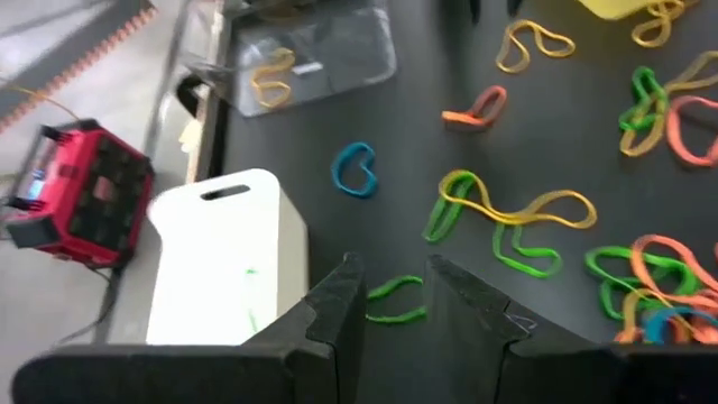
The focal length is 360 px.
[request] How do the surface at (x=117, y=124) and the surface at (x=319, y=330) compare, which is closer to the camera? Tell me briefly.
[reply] Should be the surface at (x=319, y=330).
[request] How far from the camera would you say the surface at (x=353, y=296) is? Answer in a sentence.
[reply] The surface at (x=353, y=296) sits about 7.6 cm away.
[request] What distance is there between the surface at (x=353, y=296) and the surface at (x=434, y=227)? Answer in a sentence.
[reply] I'd say 28.7 cm.
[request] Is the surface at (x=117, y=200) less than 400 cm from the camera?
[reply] yes
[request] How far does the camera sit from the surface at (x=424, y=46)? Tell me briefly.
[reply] About 46.3 cm from the camera.
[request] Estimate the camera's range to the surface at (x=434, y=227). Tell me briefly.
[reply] 35.4 cm or so.
